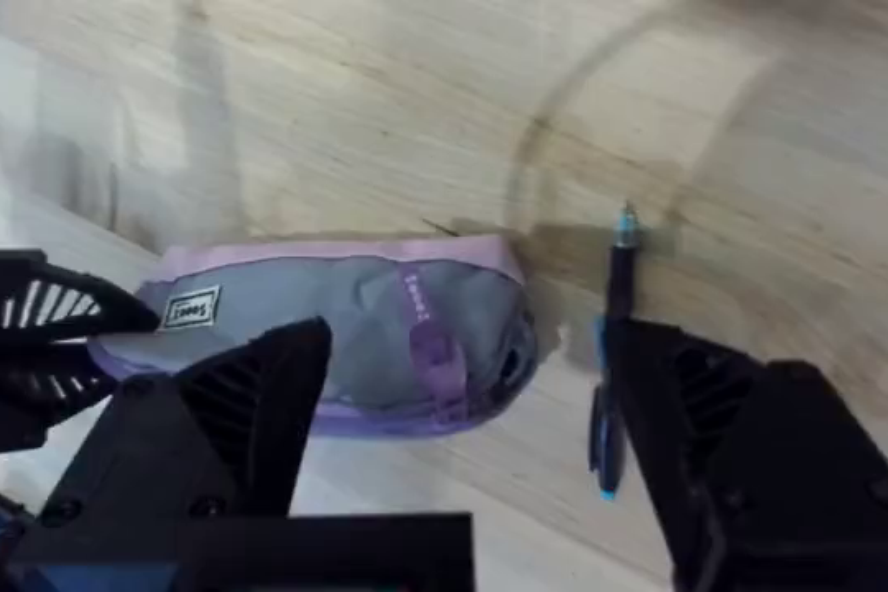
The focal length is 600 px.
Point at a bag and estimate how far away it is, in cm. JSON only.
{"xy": [420, 303], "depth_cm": 23.9}
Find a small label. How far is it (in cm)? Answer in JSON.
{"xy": [189, 309], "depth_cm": 30.0}
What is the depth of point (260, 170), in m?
0.33
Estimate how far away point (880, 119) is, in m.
0.23
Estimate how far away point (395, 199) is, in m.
0.31
